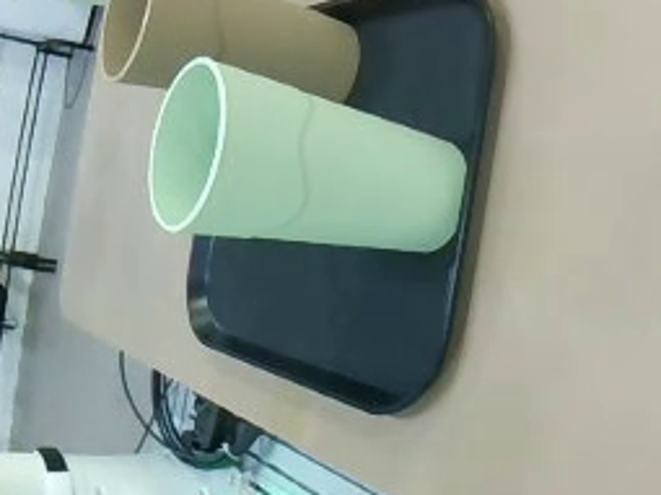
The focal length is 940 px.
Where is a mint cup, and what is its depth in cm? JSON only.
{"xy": [257, 159], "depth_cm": 42.9}
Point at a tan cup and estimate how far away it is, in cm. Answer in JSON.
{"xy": [177, 11], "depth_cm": 53.2}
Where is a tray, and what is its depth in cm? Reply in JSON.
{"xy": [351, 322], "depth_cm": 60.0}
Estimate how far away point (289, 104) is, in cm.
44.5
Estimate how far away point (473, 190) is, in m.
0.50
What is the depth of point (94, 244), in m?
1.04
